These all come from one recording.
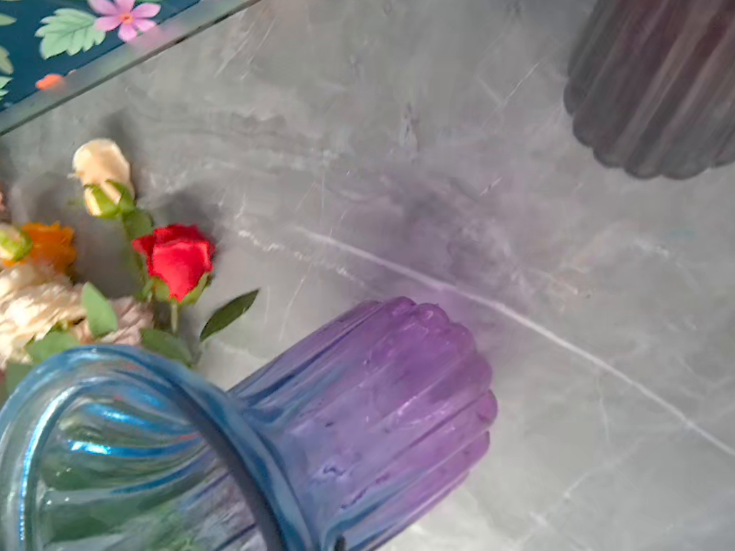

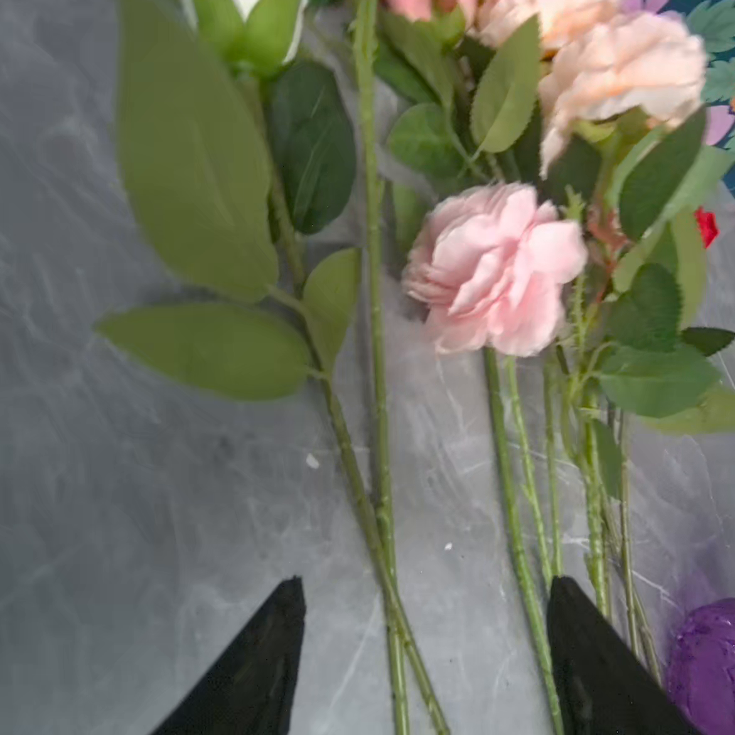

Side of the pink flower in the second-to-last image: left.
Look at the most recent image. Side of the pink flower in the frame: right.
